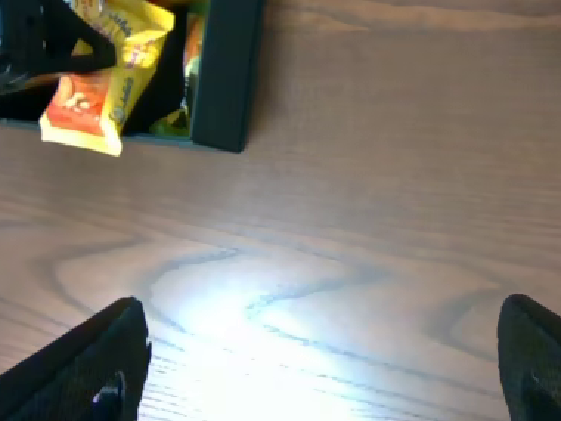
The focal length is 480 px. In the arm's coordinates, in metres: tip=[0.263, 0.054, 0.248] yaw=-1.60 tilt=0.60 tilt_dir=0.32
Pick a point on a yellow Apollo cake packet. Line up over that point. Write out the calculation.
Yellow Apollo cake packet: pixel (95, 98)
Going straight down, the gripper lands at: (400, 252)
Error right in the image ≈ -0.188 m
Error up in the image ≈ 0.101 m
Image right, in the arm's axes = (cos(yaw), sin(yaw)) = (cos(-1.60), sin(-1.60)) = (-0.029, -1.000)
Image up, in the arm's axes = (-sin(yaw), cos(yaw)) = (1.000, -0.029)
Move = error right × image right + error up × image up = -0.188 × (-0.029, -1.000) + 0.101 × (1.000, -0.029) = (0.106, 0.185) m
New position = tip + move = (0.263, 0.054) + (0.106, 0.185) = (0.369, 0.239) m
Length of the move = √(0.106² + 0.185²) = 0.213 m
Lined up to begin with (within 0.02 m)? 0.213 ≥ 0.02, so no
